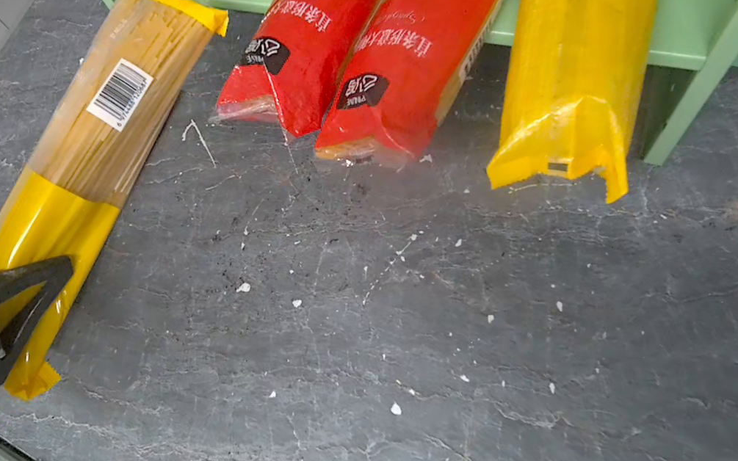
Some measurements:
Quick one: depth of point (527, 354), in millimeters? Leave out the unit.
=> 387
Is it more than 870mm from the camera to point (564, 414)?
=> no
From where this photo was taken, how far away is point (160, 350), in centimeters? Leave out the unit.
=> 42.2
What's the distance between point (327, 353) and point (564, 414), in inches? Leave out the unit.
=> 6.9
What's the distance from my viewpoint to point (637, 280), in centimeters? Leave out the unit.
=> 39.6
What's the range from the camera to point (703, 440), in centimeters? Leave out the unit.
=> 35.6
